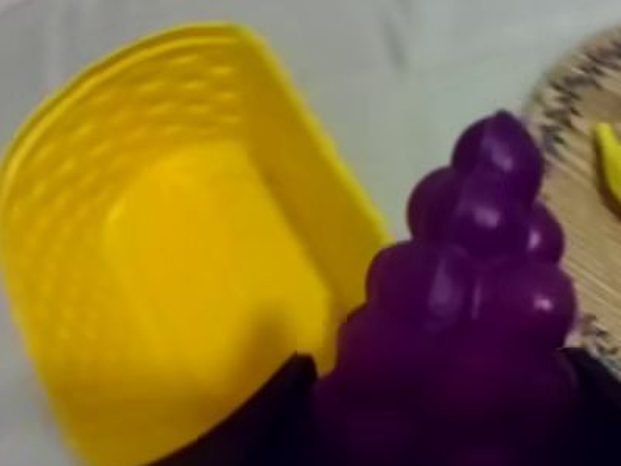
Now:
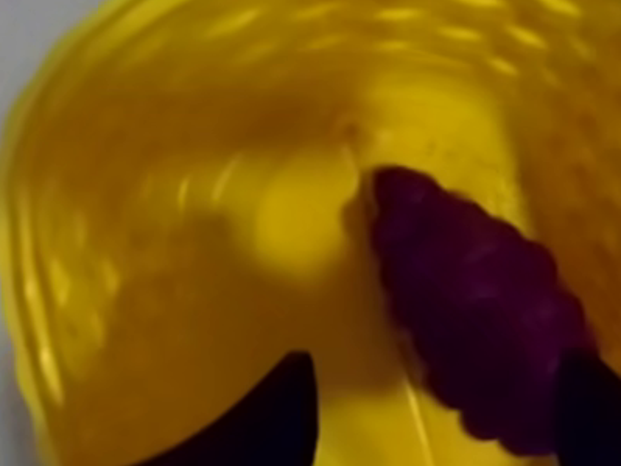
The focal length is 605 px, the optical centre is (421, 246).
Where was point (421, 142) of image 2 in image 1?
[207, 178]
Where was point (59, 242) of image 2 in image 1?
[20, 240]
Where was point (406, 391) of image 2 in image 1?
[231, 317]
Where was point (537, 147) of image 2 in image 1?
[264, 155]
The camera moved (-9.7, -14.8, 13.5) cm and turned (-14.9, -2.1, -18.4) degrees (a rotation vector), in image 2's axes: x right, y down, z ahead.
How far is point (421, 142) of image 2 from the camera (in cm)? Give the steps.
In image 1: (207, 178)
Lens distortion: too large to triangulate
Depth ≈ 24.1 cm
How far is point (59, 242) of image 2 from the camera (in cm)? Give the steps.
In image 1: (20, 240)
Lens distortion: too large to triangulate
Depth ≈ 14.7 cm
